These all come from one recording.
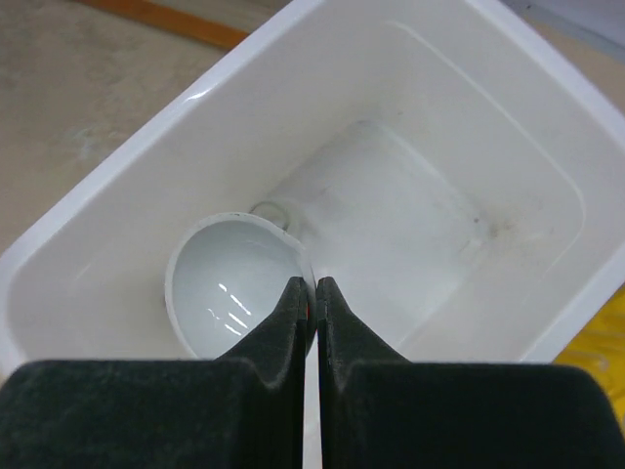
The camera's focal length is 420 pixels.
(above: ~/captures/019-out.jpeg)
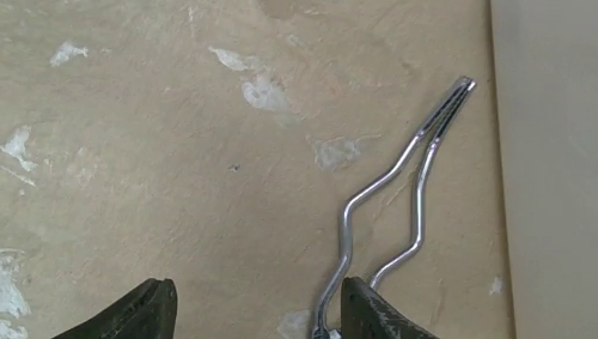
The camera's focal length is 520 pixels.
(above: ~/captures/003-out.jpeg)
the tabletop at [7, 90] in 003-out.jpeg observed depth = 182 mm
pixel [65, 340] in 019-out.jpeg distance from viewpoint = 248 mm
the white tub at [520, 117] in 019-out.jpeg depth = 266 mm
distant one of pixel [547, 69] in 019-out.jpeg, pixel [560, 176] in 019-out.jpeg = pixel [560, 176] in 019-out.jpeg
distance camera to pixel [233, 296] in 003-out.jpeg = 191 mm
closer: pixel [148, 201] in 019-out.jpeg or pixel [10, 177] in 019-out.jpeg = pixel [148, 201] in 019-out.jpeg
